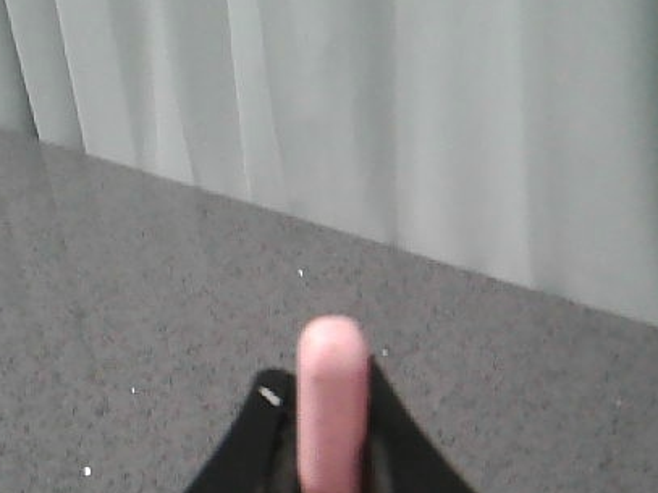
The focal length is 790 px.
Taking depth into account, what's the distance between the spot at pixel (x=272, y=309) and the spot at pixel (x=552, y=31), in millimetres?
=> 311
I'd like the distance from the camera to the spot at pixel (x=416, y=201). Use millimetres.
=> 721
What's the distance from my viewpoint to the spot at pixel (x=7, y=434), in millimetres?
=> 561
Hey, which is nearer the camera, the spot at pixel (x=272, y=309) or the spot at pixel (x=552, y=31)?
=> spot at pixel (x=552, y=31)
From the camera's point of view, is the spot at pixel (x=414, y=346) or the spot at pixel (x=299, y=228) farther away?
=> spot at pixel (x=299, y=228)
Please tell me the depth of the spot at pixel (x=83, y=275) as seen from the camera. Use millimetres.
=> 746
